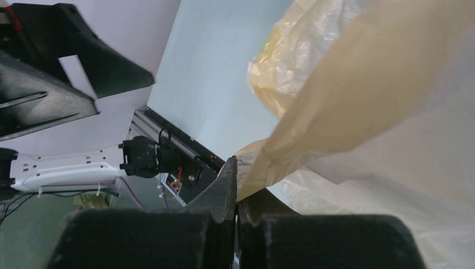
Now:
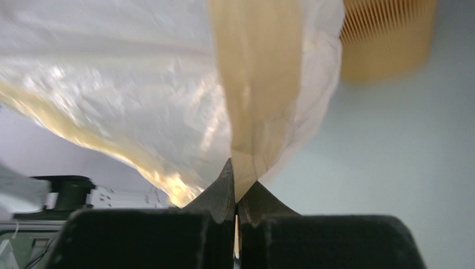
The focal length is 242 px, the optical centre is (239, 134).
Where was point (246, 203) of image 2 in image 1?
on the gripper
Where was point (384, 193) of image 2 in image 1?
[408, 121]
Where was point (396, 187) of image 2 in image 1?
[430, 110]
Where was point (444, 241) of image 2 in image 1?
out of view
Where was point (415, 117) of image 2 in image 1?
out of view
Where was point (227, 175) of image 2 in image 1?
on the gripper
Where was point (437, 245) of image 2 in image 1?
out of view
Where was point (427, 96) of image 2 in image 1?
out of view
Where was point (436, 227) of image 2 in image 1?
out of view
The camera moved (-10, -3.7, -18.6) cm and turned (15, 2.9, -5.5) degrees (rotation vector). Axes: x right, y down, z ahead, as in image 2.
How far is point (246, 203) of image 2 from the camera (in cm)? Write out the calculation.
In image 1: it moves with the camera, so can't triangulate
Depth by eye ≈ 8.1 cm
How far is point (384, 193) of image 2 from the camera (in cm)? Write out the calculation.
In image 1: (408, 121)
Lens distortion: small
With the camera's turn undone = (408, 121) rotated by (-15, -2.9, 5.5) degrees = (392, 200)
Disparity in x = 392 − 384 = 8 px, too small to triangulate
Depth by eye ≈ 51.6 cm
